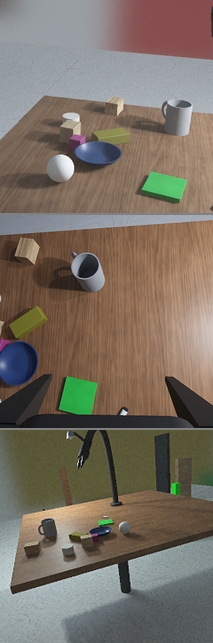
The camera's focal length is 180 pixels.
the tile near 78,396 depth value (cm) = 44.0
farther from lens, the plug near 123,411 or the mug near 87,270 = mug
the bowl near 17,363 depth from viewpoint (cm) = 48.3
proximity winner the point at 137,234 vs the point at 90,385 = point at 90,385
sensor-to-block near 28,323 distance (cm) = 47.8
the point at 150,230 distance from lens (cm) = 51.4
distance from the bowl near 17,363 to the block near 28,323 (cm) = 11.1
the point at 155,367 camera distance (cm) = 43.7
